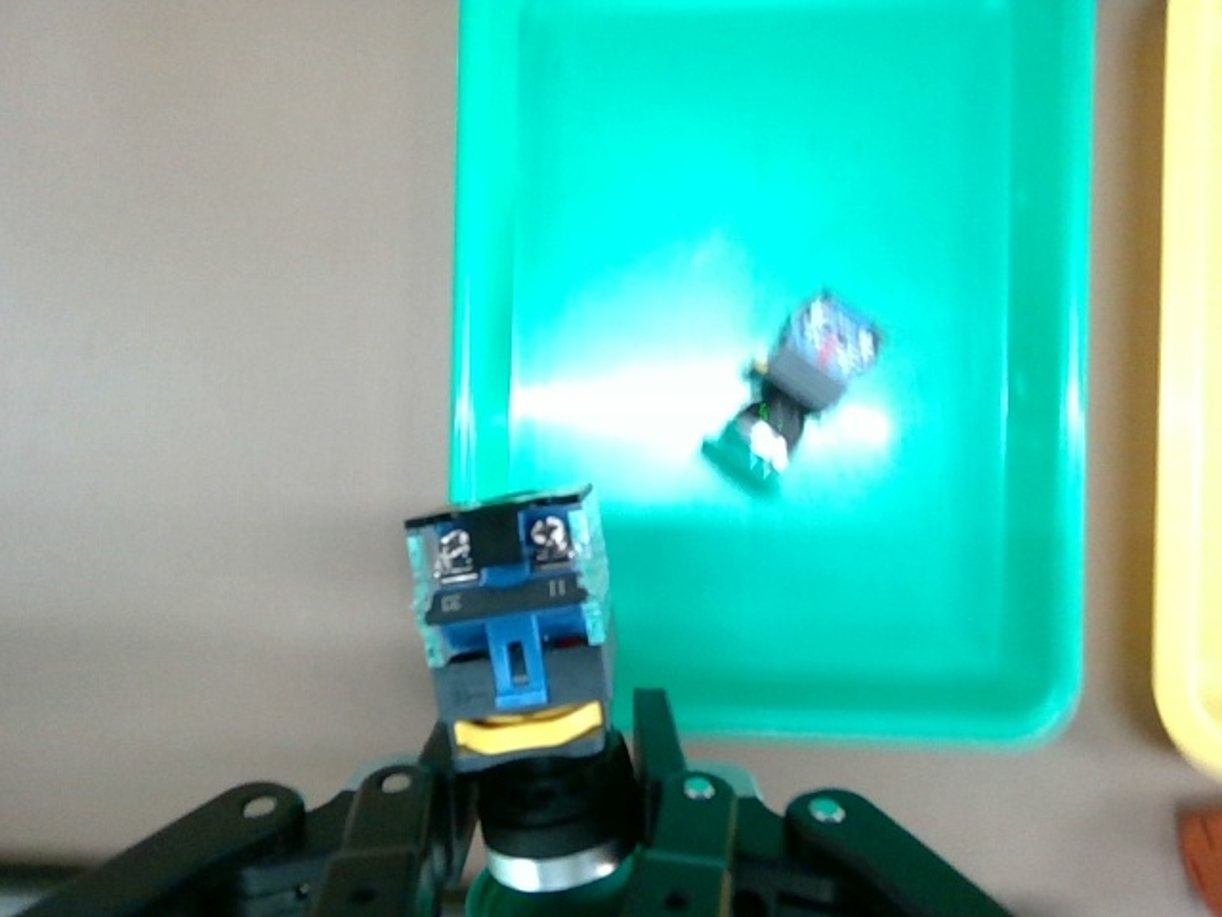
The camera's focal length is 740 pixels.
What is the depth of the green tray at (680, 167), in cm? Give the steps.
Physical size: about 25.1 cm
Opposite edges: (455, 360), (1085, 371)
Apparent size = sqrt((1085 - 455)^2 + (371 - 360)^2) = 630 px
Distance from the camera = focal length * physical size / apparent size = 740 * 25.1 / 630 = 29.5 cm
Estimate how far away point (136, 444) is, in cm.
33.2
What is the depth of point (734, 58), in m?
0.319
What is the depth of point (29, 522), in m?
0.334
